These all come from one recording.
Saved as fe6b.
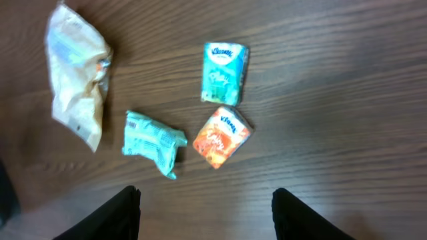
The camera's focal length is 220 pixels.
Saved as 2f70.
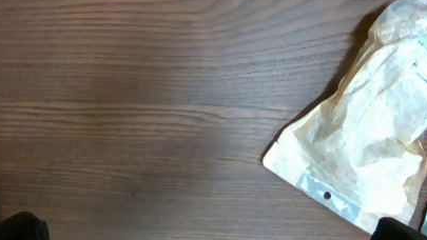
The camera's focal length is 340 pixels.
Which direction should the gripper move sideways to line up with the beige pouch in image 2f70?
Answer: Right.
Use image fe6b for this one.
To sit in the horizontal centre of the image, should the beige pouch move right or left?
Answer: Right.
